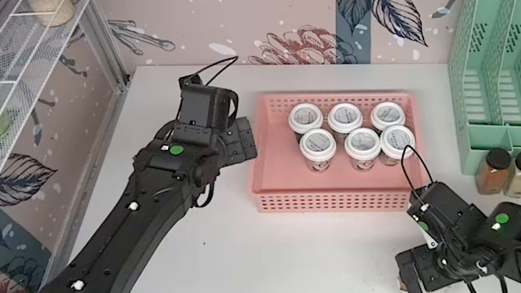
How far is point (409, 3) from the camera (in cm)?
115.9
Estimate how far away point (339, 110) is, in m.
1.064
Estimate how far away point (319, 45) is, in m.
1.239
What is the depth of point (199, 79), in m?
0.765
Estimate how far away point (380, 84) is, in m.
1.230
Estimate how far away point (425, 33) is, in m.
1.222
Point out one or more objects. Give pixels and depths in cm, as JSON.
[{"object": "green plastic file organizer", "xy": [515, 86], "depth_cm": 119.8}, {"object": "orange spice bottle", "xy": [495, 177], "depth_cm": 95.9}, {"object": "beige spice bottle", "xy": [520, 181], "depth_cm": 96.4}]
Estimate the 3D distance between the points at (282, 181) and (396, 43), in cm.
45.7
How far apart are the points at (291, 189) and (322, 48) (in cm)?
38.4
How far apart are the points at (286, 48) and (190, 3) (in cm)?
24.6
